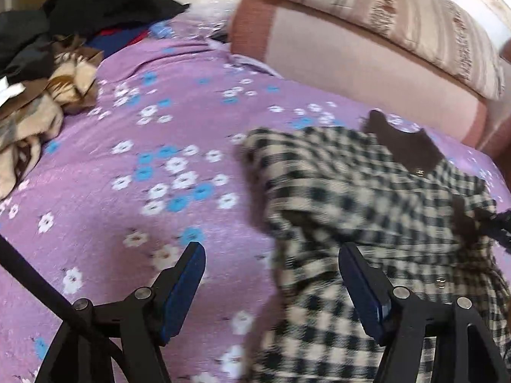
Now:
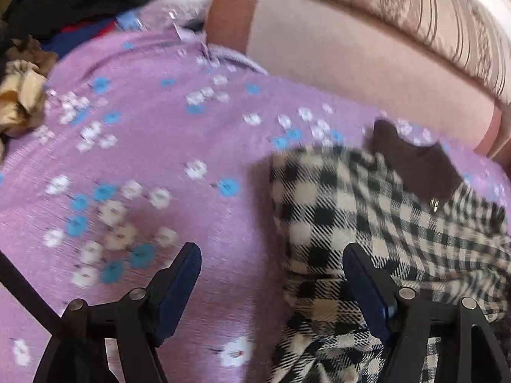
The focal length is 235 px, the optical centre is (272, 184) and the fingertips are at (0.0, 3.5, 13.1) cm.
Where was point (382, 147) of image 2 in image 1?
[374, 129]
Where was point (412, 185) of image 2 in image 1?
[399, 157]
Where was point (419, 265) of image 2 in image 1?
[406, 223]
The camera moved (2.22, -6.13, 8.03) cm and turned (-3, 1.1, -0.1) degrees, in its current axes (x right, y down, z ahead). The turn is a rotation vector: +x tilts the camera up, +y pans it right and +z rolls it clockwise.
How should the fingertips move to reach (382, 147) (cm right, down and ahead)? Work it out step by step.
Match in image 1: (374, 129)
Lens distortion: too large to triangulate
Depth by eye ~ 27.7 cm
Right of the camera ~ 14.2 cm
Down from the camera ~ -4.8 cm
Offset = (right, down, depth) - fingertips = (14.2, -4.8, 27.7) - (0.0, 3.5, 13.1) = (14.2, -8.3, 14.6) cm
Between the fingers? no
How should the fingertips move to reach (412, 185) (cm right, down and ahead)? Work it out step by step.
Match in image 1: (399, 157)
Lens distortion: too large to triangulate
Depth by eye ~ 26.4 cm
Right of the camera ~ 18.2 cm
Down from the camera ~ 0.1 cm
Offset = (right, down, depth) - fingertips = (18.2, 0.1, 26.4) - (0.0, 3.5, 13.1) = (18.2, -3.4, 13.3) cm
Between the fingers? no
